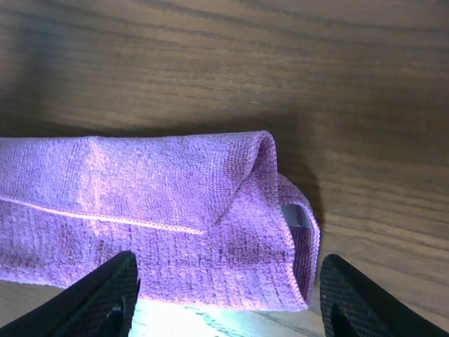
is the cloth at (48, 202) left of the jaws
yes

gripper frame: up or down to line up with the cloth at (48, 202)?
down

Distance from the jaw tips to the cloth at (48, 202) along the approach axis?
10.7 centimeters

